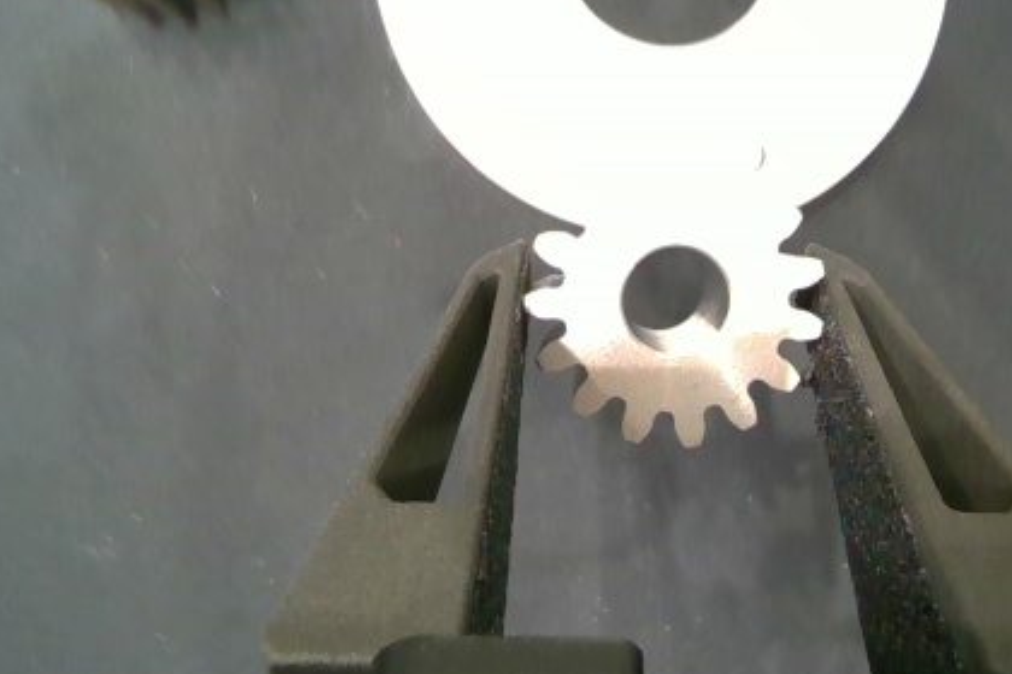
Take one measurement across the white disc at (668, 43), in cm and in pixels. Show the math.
True size ≈ 13.3 cm
Edges: (391, 43), (933, 43)
Size in pixels = 933 - 391 = 542 px
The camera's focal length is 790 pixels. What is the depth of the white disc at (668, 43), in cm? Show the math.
Depth = focal length · true size / size in pixels = 790 · 13.3 / 542 = 19.4 cm
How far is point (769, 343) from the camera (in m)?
0.109
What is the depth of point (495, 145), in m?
0.184
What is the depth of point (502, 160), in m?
0.184
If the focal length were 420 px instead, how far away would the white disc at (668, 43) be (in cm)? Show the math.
Depth = focal length · true size / size in pixels = 420 · 13.3 / 542 = 10.3 cm
